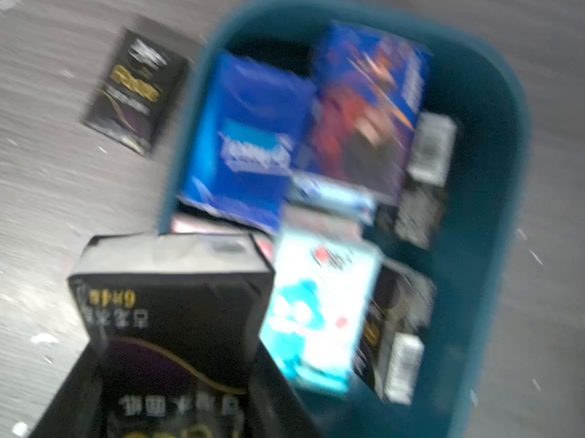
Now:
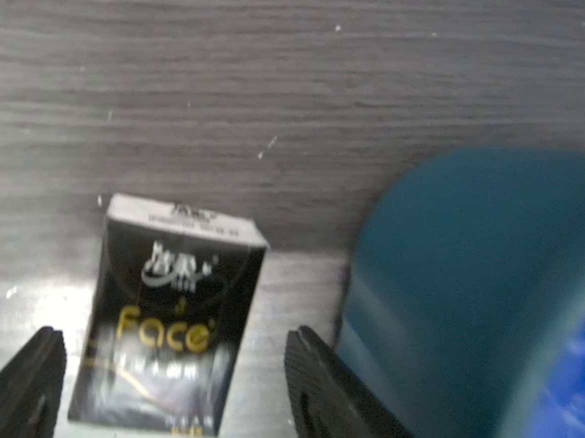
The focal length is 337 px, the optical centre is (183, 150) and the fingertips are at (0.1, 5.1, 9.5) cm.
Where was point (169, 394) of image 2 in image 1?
[134, 120]
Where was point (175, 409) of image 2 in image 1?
[134, 129]
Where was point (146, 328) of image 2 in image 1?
[130, 81]
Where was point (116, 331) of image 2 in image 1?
[115, 78]
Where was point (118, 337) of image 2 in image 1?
[116, 82]
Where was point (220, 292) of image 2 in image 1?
[168, 76]
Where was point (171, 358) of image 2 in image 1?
[139, 101]
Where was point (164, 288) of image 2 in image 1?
[143, 64]
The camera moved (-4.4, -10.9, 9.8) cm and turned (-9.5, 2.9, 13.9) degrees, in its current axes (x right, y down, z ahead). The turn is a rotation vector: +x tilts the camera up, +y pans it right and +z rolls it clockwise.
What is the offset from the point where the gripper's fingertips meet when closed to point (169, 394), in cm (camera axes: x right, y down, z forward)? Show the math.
In image 1: (134, 120)
Lens distortion: small
Without the rotation = (134, 120) rotated by (9.5, -2.9, -13.9) degrees = (102, 78)
Parallax in y = 78 - 394 = -316 px
Pixels from centre = 78 - 150 = -72 px
Depth = (focal length * move down - pixels from centre * move ahead) / parallax = (337 * (-10.9) - (-72) * 9.8) / (-316) = (-3673.3 - (-705.6)) / (-316) = -2967.7 / (-316) = 9.4 cm
Right of the camera ~ -0.4 cm
Down from the camera ~ 6.4 cm
Offset = (right, down, depth) - fingertips = (-0.4, 6.4, 9.4) - (0.1, 5.1, 9.5) = (-0.5, 1.3, -0.1) cm
Would the fingertips close on that exact spot? maybe
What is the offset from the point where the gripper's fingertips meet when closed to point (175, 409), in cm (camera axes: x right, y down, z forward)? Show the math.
In image 1: (134, 129)
Lens distortion: small
Without the rotation = (134, 129) rotated by (9.5, -2.9, -13.9) degrees = (105, 87)
Parallax in y = 87 - 409 = -322 px
Pixels from centre = 87 - 150 = -63 px
Depth = (focal length * move down - pixels from centre * move ahead) / parallax = (337 * (-10.9) - (-63) * 9.8) / (-322) = (-3673.3 - (-617.4)) / (-322) = -3055.9 / (-322) = 9.5 cm
Right of the camera ~ -0.2 cm
Down from the camera ~ 6.8 cm
Offset = (right, down, depth) - fingertips = (-0.2, 6.8, 9.5) - (0.1, 5.1, 9.5) = (-0.3, 1.7, 0.0) cm
Would the fingertips close on that exact spot? maybe
